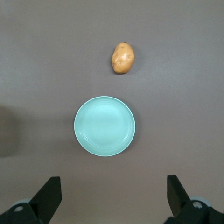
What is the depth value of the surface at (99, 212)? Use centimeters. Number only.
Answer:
64.2
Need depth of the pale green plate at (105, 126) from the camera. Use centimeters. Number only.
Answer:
59.7
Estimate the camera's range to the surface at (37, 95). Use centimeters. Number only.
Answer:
61.5
